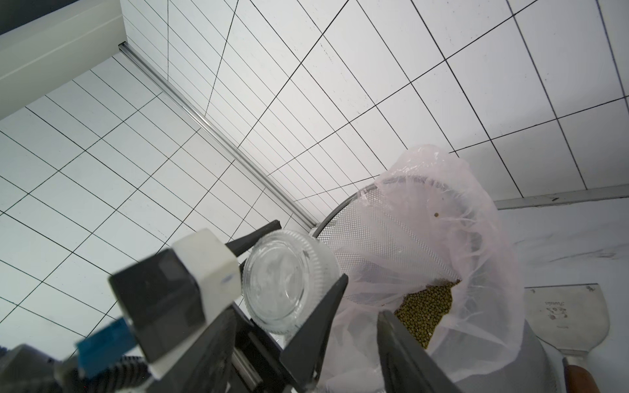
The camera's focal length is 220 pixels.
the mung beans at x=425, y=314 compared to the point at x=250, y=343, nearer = the point at x=250, y=343
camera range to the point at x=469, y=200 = 18.6 centimetres
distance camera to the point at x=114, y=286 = 8.3 centimetres
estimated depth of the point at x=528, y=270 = 36.9 centimetres
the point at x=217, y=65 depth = 60.0 centimetres
